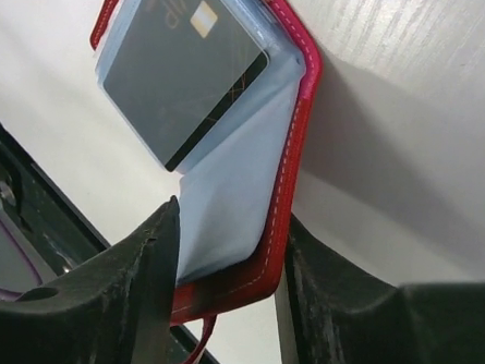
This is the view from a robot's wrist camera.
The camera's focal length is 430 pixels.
Input: How far is the black VIP credit card at [186, 59] from where the picture was taken, in mm?
Output: Approx. 161 mm
Input: Ignoring left-right and up-down, how far ahead of the fingers along the tool axis is the card holder at [244, 135], in mm?
Output: Approx. 24 mm
Input: State the lateral offset of the card holder at [244, 135] with respect to the gripper tips. [mm]
Output: Right 7 mm
Input: Is the gripper more to the left than the black VIP credit card at [186, 59] is? True or false?
Output: False
